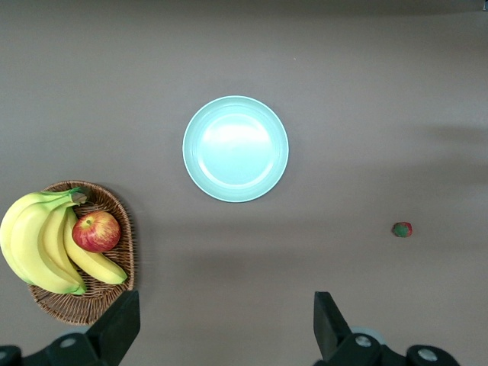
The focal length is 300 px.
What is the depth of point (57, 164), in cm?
57.7
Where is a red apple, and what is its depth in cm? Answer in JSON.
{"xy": [97, 230], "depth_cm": 51.6}
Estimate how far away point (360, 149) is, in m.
0.581
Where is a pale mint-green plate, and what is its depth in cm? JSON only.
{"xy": [234, 140], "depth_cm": 57.0}
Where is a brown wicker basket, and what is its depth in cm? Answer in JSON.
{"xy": [72, 309], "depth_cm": 58.0}
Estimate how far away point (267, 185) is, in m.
0.568
